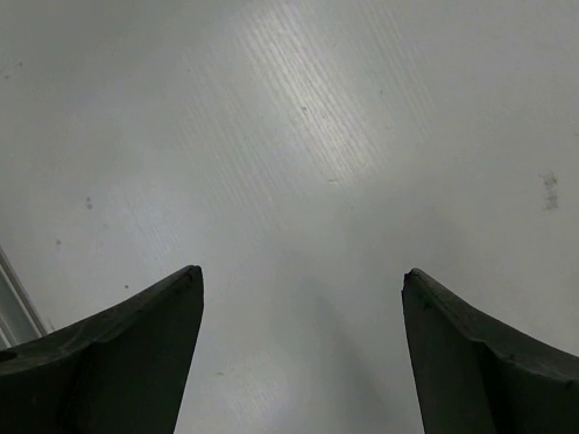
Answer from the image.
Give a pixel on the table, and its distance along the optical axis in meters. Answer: [320, 83], 0.324 metres
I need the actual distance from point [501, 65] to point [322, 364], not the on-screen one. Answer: A straight line from point [501, 65] to point [322, 364] would be 0.248 metres long.
